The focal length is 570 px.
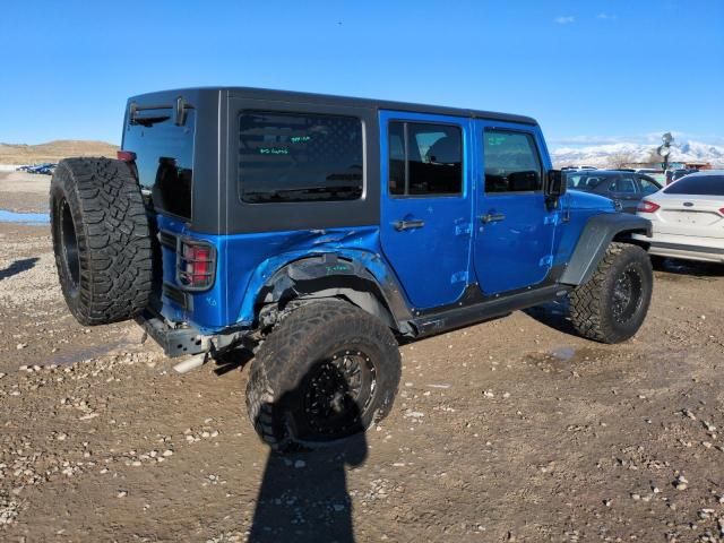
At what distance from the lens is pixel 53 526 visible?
2.75 metres

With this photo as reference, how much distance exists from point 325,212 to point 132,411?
2025mm

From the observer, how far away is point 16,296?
691 centimetres

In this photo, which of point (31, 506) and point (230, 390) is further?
point (230, 390)

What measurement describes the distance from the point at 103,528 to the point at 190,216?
63.5 inches

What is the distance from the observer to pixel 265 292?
3264 millimetres

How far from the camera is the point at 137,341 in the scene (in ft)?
17.6

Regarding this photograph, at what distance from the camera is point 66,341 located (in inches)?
211

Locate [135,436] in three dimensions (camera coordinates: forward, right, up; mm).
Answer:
(3658, -1461, -1060)

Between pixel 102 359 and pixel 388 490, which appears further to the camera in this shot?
pixel 102 359

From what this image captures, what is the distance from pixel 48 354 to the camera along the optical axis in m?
5.00

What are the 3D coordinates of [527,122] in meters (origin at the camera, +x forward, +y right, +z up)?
(4.79, 1.40, 1.25)

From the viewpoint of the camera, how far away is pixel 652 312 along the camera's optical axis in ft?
21.8

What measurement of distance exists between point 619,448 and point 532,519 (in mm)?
1035

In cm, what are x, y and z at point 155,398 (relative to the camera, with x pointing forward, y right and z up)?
(421, -153, -94)

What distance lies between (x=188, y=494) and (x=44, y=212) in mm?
19605

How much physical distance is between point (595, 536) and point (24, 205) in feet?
79.3

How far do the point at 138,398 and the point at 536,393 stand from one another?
9.89 ft

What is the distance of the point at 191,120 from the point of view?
3090 mm

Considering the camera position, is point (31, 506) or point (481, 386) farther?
point (481, 386)

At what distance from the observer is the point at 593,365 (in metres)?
4.98
